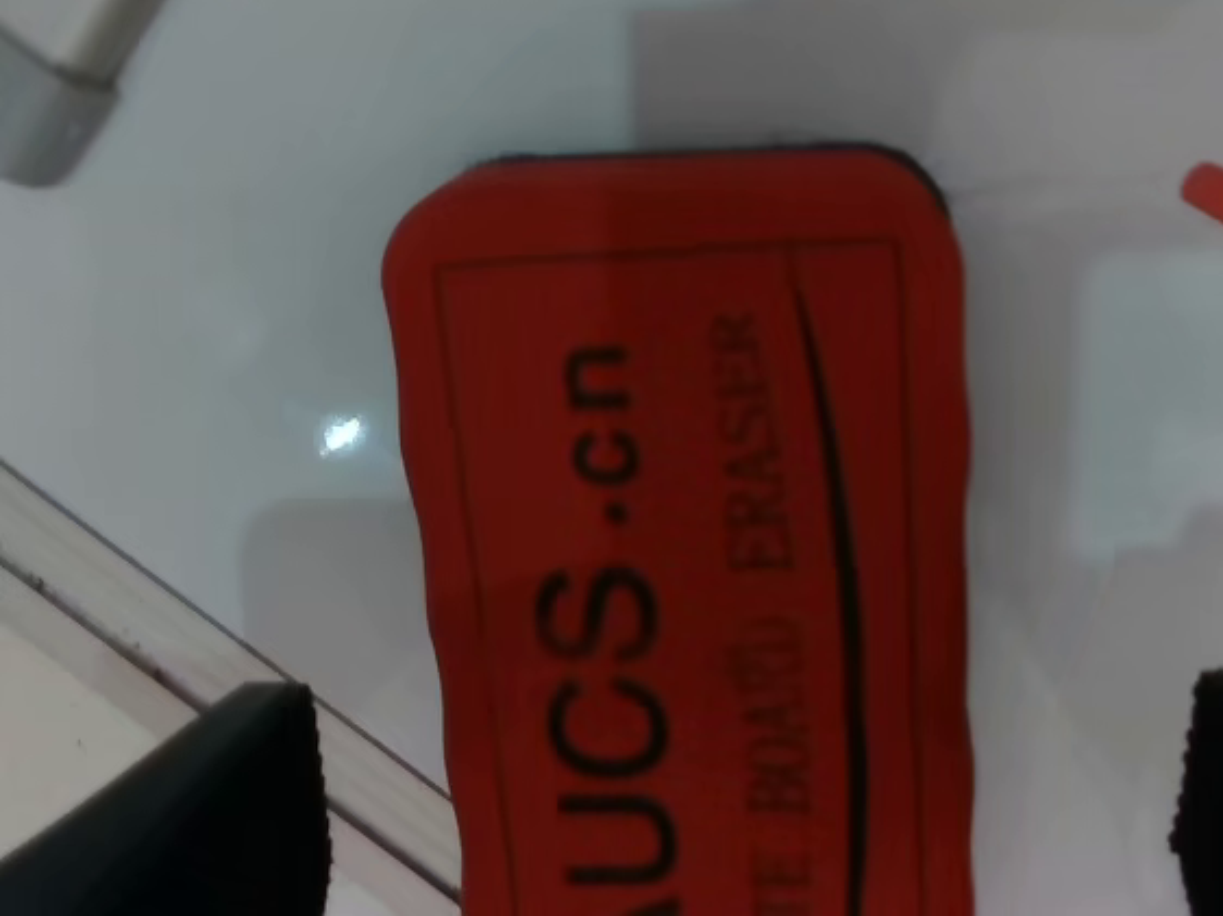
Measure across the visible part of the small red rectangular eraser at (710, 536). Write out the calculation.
True size: about 5.5 cm
Edges: (423, 547), (965, 528)
Size in the image = sqrt((965 - 423)^2 + (547 - 528)^2) = 542 px
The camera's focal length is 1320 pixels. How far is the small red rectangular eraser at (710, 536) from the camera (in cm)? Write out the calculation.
Distance = focal length * true size / size in the image = 1320 * 5.5 / 542 = 13.4 cm
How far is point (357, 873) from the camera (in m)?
0.176
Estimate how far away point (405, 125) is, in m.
0.146
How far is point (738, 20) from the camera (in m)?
0.140
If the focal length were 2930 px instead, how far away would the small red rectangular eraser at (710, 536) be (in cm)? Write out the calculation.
Distance = focal length * true size / size in the image = 2930 * 5.5 / 542 = 29.7 cm
